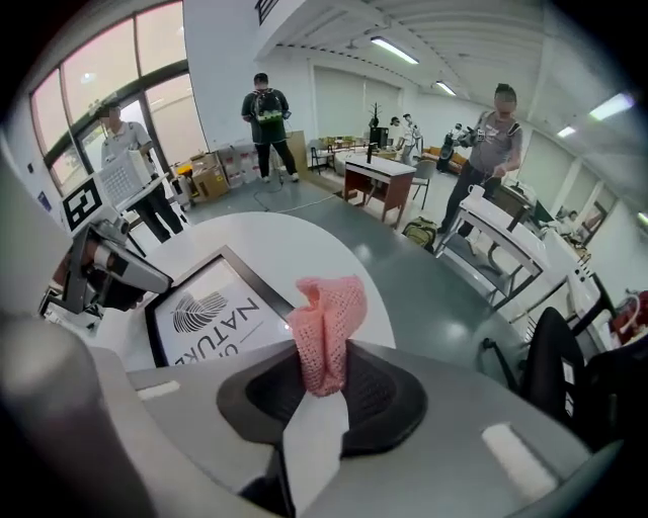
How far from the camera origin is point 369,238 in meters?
1.270

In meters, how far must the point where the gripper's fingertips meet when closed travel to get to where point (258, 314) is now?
0.071

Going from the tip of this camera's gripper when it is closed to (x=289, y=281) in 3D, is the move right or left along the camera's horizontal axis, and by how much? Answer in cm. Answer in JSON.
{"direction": "left", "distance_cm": 3.3}

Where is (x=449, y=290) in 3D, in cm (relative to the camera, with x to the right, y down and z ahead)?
(87.7, 19.0, 87.7)

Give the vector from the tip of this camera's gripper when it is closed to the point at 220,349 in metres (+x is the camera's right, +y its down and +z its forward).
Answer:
(-0.091, 0.030, 0.013)

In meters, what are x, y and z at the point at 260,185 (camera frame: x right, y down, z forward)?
(-1.068, -1.345, 2.368)

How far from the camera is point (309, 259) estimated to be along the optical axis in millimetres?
204

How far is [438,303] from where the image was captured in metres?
0.832

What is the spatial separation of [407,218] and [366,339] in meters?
2.329

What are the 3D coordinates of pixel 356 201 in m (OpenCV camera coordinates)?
(0.512, -0.924, 2.167)

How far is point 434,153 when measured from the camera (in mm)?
4107

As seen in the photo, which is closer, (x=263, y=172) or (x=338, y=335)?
(x=338, y=335)

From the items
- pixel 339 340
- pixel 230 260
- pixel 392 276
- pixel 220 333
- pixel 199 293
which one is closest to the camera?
pixel 339 340

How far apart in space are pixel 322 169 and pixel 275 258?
13.919 feet

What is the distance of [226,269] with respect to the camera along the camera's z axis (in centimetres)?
18.6

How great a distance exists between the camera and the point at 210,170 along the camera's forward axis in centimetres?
194.0

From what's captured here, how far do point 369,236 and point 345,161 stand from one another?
838 mm

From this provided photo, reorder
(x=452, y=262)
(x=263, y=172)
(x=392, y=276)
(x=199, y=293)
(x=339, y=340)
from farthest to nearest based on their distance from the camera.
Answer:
(x=263, y=172) > (x=452, y=262) > (x=392, y=276) > (x=199, y=293) > (x=339, y=340)

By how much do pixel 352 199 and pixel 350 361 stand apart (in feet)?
8.008

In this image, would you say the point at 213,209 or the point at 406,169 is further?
the point at 213,209

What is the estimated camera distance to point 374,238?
1.271 m

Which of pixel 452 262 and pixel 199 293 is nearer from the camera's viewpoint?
pixel 199 293

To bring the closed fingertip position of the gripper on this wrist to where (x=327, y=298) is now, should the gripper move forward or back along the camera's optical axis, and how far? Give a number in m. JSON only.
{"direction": "back", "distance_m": 0.020}

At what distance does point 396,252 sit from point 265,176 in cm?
250.6

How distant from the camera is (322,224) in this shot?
57.06 inches

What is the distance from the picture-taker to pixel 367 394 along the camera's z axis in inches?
2.87

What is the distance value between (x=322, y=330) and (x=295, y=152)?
4.016 m
